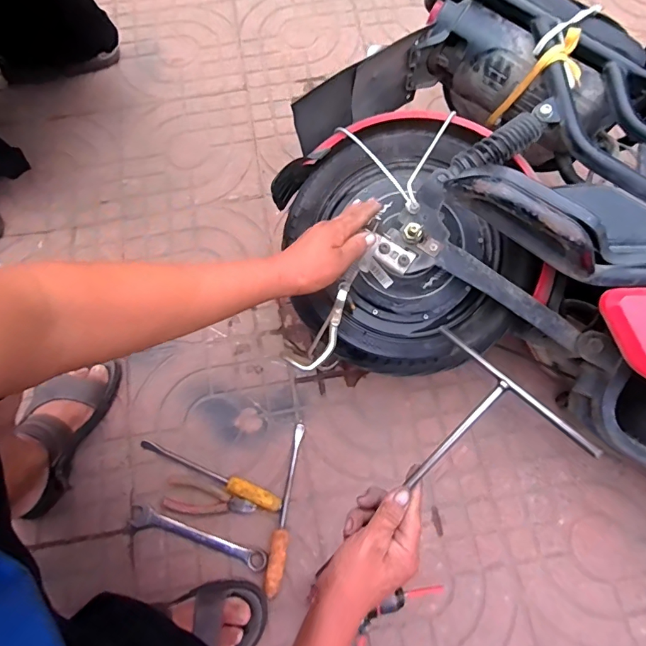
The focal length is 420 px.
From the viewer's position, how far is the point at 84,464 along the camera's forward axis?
719mm

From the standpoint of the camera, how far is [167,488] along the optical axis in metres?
0.699

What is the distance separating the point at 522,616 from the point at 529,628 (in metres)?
0.019

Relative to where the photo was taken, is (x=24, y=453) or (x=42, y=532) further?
(x=42, y=532)

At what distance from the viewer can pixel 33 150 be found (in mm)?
897

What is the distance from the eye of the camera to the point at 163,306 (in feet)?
1.245

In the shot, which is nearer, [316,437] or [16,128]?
[316,437]

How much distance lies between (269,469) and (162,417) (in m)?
0.213

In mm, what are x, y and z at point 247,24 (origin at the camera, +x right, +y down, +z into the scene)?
(-187, -738, 1030)

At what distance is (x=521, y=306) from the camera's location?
21.25 inches

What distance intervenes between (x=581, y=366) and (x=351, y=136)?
47.0cm

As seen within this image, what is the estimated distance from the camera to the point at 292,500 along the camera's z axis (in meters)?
0.696

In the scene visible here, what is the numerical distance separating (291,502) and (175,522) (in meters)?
0.191

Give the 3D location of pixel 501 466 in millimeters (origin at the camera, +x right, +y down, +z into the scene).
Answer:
(308, 248, 719)

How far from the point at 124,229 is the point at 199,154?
231 millimetres

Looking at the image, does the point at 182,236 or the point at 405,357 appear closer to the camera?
the point at 405,357

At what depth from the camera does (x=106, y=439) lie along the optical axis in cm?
73.1

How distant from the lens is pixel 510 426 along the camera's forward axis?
0.732m

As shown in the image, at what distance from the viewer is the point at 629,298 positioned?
1.498ft

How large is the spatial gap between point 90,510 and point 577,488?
0.818 meters

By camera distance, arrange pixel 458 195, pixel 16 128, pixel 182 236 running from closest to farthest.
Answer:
pixel 458 195 → pixel 182 236 → pixel 16 128

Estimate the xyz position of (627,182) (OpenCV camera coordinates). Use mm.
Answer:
(388, -179, 531)

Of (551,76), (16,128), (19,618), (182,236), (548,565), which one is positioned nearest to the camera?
(19,618)
